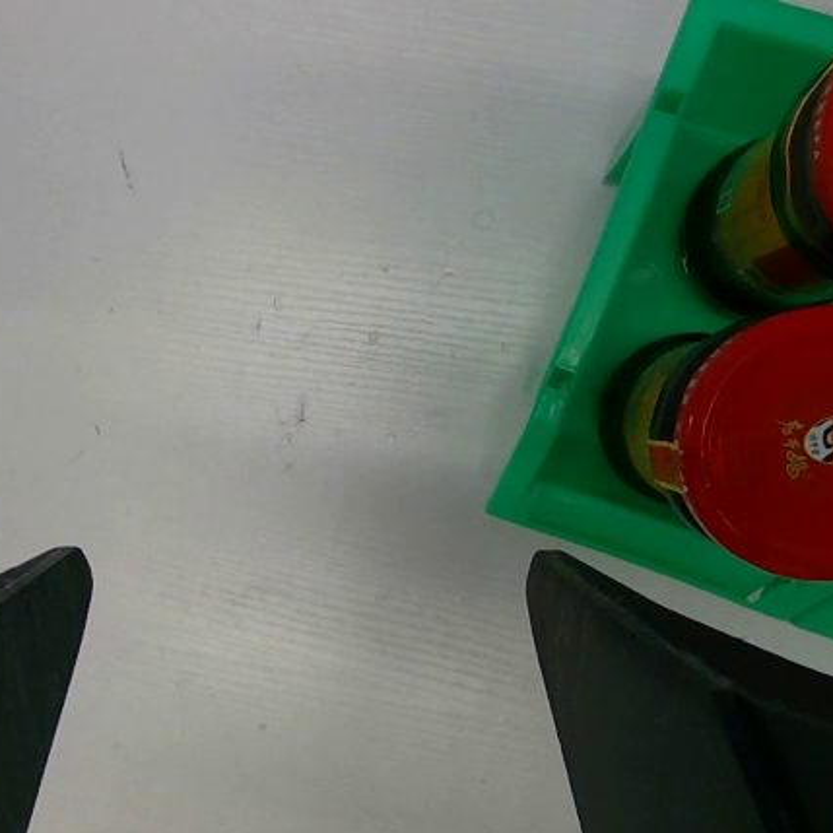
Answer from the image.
Report fingertip-to-green tray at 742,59 range.
0.22 metres.

Left or right of the gripper: the red-capped jar at 799,435?
Right.

What's the approach-axis offset to the red-capped jar at 799,435 from the fingertips?
0.04 metres.

